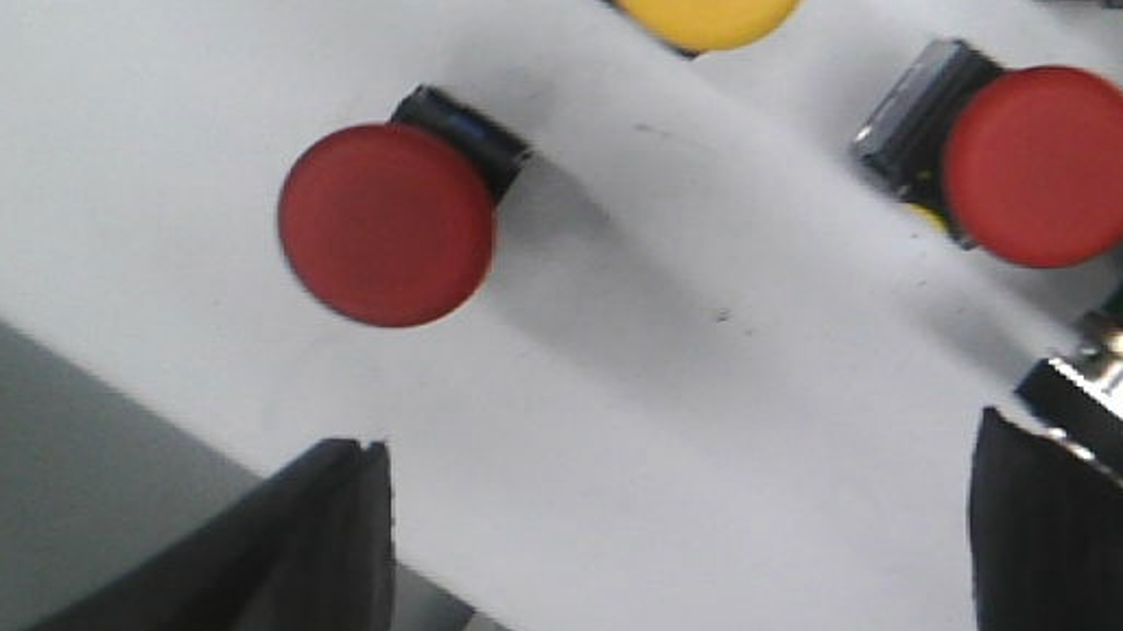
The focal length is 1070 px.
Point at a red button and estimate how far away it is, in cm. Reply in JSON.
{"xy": [383, 208], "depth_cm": 19.0}
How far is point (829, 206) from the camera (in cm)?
27.3
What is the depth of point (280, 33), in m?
0.256
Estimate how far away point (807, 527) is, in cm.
29.1
